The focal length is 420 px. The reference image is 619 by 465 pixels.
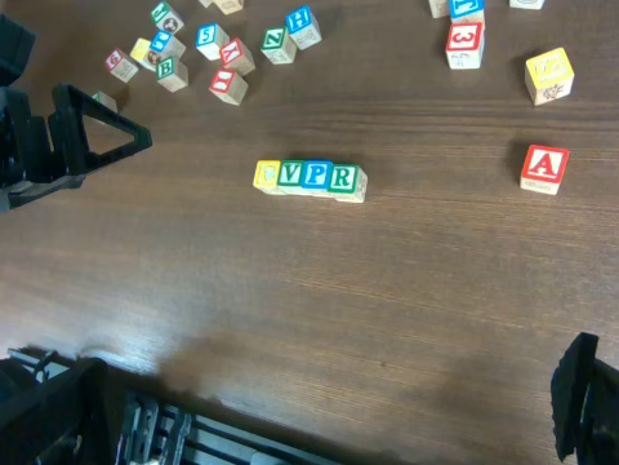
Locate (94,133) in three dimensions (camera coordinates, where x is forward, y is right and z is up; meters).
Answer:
(0.656, -0.336, 0.154)

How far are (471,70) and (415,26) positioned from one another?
0.09 metres

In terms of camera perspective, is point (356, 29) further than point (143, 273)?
No

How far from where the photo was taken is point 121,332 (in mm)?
540

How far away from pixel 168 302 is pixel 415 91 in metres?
0.38

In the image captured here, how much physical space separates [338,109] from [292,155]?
0.07 metres

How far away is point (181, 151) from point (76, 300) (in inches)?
10.06

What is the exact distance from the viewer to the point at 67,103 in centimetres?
29.2

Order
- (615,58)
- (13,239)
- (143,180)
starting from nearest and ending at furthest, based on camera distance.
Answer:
(615,58)
(143,180)
(13,239)

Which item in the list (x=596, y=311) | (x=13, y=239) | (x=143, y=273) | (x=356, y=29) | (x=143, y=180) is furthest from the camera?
(x=13, y=239)

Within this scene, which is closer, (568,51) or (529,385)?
(529,385)

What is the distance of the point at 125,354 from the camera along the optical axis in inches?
20.83

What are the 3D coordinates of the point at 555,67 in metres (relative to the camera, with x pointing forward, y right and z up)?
(0.355, 0.213, 0.142)

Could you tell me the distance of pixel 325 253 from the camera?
44.3 cm

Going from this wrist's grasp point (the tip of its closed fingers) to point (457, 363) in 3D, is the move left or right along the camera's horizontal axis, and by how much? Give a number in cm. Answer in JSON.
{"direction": "right", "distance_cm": 12.9}

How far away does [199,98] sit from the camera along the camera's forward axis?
0.57 m

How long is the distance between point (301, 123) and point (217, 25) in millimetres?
190

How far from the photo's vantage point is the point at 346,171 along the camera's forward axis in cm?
42.1

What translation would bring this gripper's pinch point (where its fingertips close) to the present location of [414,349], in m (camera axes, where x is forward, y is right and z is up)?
(0.289, 0.096, -0.073)

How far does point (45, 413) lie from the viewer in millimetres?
69

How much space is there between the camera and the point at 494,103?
0.40m

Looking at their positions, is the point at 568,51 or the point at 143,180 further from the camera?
the point at 143,180

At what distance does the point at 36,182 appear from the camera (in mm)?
288

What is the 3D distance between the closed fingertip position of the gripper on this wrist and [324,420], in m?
0.34

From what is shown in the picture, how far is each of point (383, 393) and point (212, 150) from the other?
35.7 cm

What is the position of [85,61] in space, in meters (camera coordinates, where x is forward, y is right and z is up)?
(0.713, -0.381, 0.291)

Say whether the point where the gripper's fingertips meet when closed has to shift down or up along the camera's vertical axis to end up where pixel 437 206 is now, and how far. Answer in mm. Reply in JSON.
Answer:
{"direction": "up", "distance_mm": 60}
